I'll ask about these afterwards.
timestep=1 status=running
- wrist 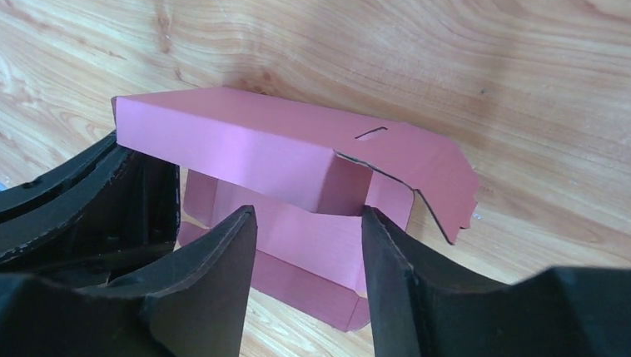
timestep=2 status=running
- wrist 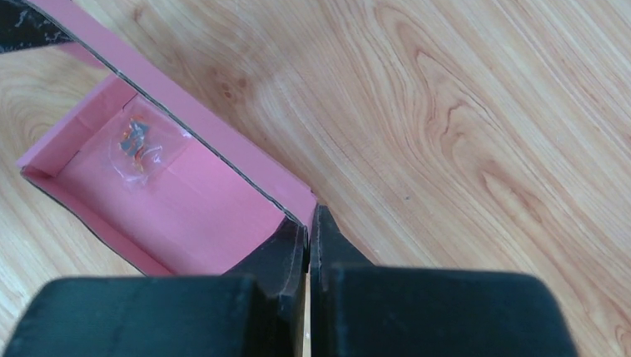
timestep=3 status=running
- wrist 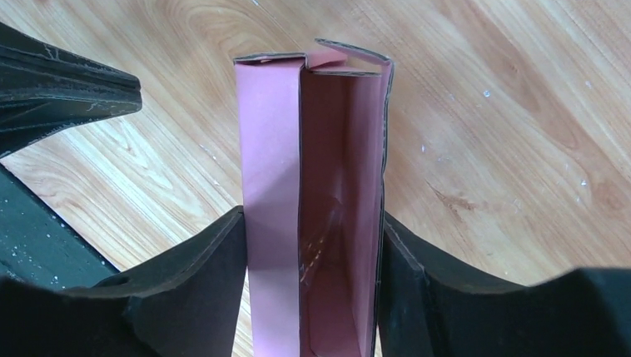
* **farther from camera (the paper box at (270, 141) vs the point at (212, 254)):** paper box at (270, 141)
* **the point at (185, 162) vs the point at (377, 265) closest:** point at (377, 265)
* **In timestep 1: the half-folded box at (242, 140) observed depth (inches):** 6
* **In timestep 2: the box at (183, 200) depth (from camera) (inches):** 8
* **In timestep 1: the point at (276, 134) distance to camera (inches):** 5
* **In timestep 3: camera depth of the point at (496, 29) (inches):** 7
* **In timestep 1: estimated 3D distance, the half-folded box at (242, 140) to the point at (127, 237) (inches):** 4
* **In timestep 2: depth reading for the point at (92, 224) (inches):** 8
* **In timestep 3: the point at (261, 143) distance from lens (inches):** 5
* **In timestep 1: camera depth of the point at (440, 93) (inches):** 7
